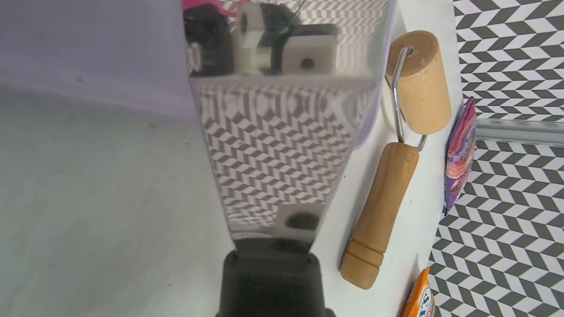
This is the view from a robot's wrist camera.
### Work out how long the wooden roller seen at x=367, y=247 is. Give it in mm.
Around 122 mm, longest side.

